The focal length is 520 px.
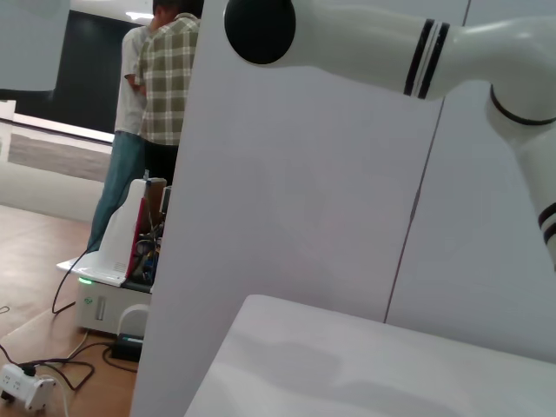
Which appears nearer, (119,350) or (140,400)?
(140,400)

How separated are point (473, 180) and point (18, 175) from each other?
4.017 meters

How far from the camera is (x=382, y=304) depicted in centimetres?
74.4

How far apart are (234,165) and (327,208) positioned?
0.147 meters

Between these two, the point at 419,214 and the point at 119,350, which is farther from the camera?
the point at 119,350

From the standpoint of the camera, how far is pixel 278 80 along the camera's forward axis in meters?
0.732

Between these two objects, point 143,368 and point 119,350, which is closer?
point 143,368

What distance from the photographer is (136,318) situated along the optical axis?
6.726 ft

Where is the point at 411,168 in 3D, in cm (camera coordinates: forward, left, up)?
(71.9, -17.4, 5.7)

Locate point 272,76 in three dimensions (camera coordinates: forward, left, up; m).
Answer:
(0.734, 0.016, 0.186)

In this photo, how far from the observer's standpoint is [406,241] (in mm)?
734

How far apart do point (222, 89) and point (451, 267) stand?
40.3 cm

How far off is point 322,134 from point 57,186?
3679 mm

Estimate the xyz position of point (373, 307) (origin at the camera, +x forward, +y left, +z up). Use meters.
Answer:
(0.745, -0.127, -0.139)

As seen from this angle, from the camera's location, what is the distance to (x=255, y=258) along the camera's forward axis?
0.761m

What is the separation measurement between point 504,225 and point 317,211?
25.2 cm

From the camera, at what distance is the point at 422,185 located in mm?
722

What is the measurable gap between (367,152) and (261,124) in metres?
0.155

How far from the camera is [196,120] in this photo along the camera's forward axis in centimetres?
75.9

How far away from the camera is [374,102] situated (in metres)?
0.714

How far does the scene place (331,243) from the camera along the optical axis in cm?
74.2
